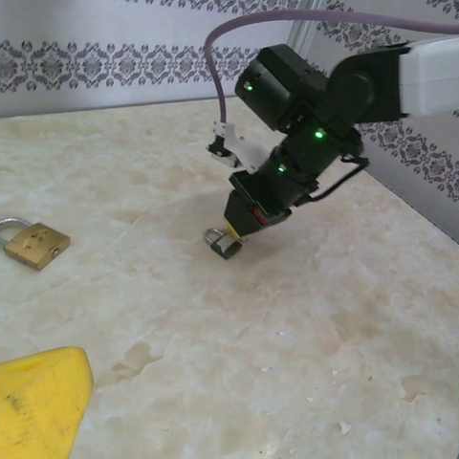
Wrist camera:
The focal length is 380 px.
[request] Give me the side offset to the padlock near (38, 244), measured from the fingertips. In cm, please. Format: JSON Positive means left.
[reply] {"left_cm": 25.1}
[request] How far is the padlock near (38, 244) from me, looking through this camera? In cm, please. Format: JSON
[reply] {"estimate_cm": 39.0}
